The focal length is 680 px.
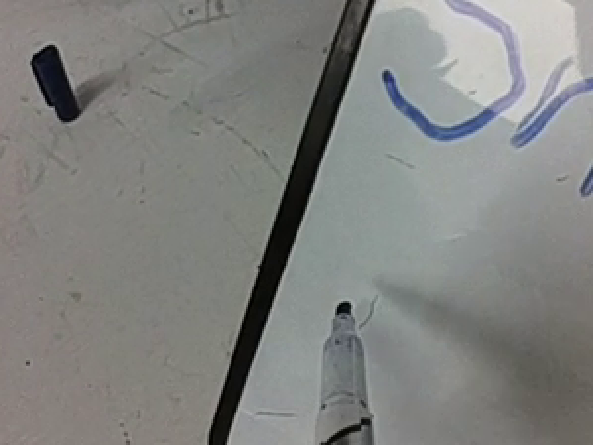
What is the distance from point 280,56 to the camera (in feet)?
1.071

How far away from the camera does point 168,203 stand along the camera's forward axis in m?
0.283

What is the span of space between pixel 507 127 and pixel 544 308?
1.57 inches

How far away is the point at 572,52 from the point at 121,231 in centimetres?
20.4

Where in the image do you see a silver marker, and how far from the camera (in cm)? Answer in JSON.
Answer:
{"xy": [349, 416], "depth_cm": 11.1}

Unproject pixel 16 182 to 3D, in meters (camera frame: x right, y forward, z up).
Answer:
(-0.126, 0.289, 0.017)

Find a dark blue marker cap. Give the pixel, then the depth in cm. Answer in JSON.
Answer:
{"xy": [58, 81], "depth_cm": 28.8}

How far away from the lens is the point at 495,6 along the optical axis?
12.4 centimetres

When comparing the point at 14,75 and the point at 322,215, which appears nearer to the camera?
the point at 322,215

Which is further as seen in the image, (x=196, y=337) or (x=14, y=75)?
(x=14, y=75)

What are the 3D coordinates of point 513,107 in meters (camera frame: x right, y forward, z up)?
(0.043, 0.129, 0.023)

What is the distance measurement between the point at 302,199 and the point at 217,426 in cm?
7.9

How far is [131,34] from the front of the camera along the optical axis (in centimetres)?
33.6

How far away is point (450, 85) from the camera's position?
0.133 meters

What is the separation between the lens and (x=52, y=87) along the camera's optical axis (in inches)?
11.33

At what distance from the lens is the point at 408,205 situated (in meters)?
0.146

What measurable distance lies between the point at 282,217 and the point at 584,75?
0.077 m

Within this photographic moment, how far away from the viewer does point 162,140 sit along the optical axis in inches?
11.81

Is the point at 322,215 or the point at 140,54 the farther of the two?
the point at 140,54
